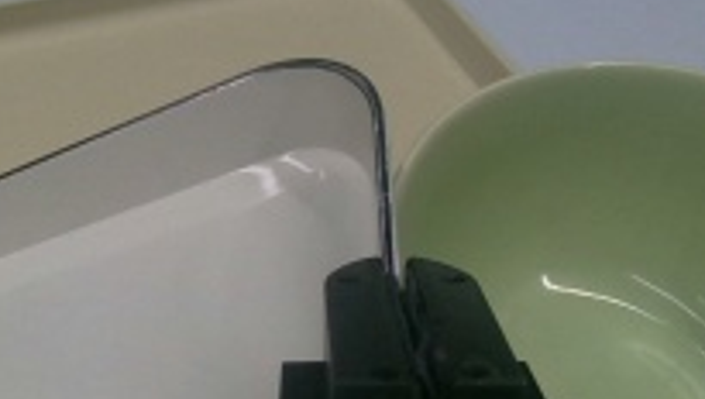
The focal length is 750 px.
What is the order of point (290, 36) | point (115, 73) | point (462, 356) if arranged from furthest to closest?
point (290, 36) > point (115, 73) > point (462, 356)

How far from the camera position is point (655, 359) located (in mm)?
201

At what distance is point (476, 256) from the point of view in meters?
0.20

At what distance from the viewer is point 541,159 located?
18.9cm

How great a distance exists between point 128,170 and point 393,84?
0.10 meters

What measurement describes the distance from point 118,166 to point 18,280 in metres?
0.04

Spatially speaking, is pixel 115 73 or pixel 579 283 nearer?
pixel 579 283

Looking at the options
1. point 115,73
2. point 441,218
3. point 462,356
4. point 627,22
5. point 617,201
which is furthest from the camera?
point 627,22

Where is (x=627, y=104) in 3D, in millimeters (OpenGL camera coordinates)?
(66, 22, -185)

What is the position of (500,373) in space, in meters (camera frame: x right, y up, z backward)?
(0.016, -0.019, -0.079)

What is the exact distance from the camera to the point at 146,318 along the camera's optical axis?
0.19 meters

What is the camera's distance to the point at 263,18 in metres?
0.30

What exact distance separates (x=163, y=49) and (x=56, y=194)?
0.08m

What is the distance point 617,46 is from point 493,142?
15.5cm

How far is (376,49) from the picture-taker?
286mm

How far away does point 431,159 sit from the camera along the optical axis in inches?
6.40

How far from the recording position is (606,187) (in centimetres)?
19.7

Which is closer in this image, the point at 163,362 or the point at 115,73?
the point at 163,362

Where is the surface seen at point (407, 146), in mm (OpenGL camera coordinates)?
(18, 17, -252)

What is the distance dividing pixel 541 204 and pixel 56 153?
145mm

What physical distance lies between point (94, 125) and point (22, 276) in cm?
6.4

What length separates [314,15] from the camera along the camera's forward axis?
300 mm

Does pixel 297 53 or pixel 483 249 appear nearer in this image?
pixel 483 249
